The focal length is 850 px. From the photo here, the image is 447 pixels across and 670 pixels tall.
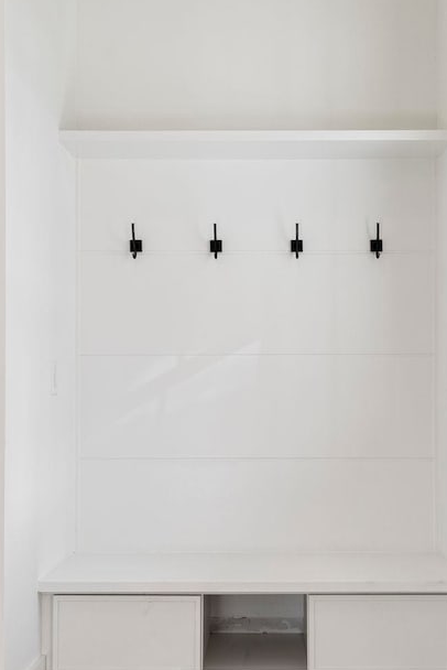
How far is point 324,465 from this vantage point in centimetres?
329

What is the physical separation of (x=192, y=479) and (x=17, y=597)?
92 centimetres

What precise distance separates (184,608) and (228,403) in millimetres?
840

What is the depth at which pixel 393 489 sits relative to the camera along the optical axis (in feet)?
10.7

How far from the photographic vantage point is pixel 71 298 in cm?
329

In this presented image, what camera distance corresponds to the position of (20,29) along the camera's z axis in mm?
2693

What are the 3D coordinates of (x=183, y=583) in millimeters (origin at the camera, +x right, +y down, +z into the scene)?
(-133, 823, 2777)

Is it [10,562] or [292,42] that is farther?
[292,42]

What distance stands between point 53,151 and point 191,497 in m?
1.39

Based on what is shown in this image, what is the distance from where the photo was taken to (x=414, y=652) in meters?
2.76

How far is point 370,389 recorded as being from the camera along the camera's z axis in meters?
3.30

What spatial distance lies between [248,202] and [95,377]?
3.00 feet

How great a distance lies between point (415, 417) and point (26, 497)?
4.95 ft

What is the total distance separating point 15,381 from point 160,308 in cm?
88

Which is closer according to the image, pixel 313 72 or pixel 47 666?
pixel 47 666

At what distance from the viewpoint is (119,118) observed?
11.2 feet

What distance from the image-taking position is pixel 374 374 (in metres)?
3.30

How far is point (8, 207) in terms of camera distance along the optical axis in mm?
2523

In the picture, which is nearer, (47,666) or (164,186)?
(47,666)

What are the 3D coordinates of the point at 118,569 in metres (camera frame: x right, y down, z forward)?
(-0.37, 0.83, 2.97)

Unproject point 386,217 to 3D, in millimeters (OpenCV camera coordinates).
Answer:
(645, -461, 3335)
